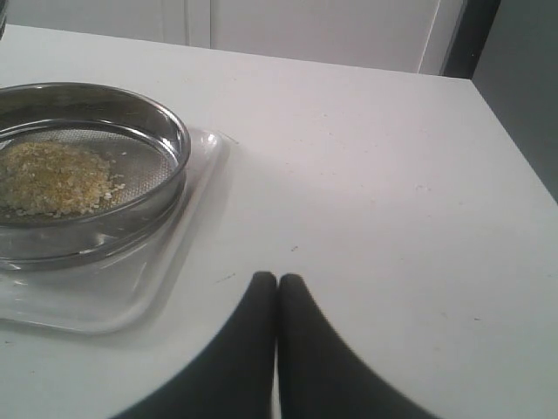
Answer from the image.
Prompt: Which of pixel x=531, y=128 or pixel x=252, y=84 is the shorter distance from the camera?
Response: pixel x=531, y=128

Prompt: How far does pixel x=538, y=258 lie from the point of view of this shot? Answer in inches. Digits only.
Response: 14.4

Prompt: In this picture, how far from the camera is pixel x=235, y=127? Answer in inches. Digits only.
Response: 19.7

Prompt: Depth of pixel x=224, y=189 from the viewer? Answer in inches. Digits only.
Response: 16.0

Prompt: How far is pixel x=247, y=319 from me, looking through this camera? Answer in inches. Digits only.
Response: 3.5

